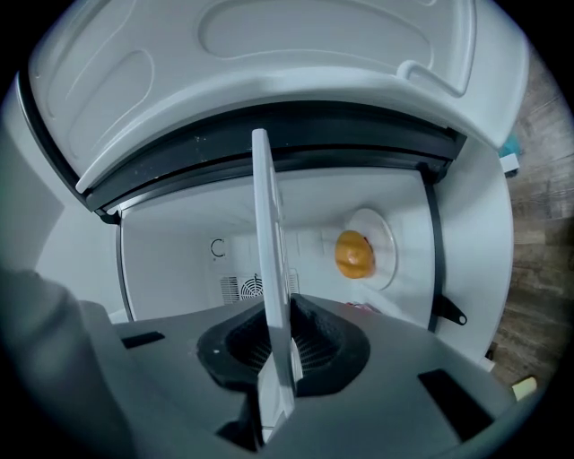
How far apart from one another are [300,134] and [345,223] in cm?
27.1

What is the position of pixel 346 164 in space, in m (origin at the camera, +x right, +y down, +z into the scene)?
(0.056, -0.060, 0.112)

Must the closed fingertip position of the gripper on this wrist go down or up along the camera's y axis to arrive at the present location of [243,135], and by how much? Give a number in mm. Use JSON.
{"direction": "up", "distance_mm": 106}

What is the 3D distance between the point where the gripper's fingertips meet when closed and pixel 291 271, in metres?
0.218

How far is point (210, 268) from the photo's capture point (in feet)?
1.045

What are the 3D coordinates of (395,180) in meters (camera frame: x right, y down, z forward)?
(0.129, -0.057, 0.130)

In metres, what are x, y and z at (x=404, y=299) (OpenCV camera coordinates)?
(0.168, 0.101, 0.142)

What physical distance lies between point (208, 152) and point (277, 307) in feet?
0.334

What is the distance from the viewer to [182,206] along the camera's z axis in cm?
14.2

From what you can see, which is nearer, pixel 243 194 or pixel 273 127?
pixel 273 127

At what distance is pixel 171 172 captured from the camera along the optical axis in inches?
3.08

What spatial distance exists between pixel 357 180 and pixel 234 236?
0.290m

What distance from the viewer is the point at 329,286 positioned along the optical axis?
30.8cm

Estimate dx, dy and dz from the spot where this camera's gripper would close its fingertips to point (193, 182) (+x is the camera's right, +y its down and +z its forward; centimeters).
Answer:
(-8.2, -9.8, 0.4)

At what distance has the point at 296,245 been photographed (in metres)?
0.322

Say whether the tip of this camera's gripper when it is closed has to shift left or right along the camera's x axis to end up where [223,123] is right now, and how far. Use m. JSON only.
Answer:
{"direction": "left", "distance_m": 0.028}

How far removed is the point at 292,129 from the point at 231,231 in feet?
0.947

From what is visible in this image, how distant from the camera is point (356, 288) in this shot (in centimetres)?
26.6

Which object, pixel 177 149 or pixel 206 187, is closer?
pixel 177 149

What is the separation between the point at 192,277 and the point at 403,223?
0.410 meters

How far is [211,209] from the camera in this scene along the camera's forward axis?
0.167 metres

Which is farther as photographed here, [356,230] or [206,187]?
[356,230]

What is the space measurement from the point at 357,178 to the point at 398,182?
0.203 feet

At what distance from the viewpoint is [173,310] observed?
190 mm

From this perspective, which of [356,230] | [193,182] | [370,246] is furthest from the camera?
[356,230]

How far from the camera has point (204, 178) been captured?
0.109 meters

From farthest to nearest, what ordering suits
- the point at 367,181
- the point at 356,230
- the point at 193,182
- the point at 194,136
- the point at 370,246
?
the point at 356,230 → the point at 370,246 → the point at 367,181 → the point at 193,182 → the point at 194,136
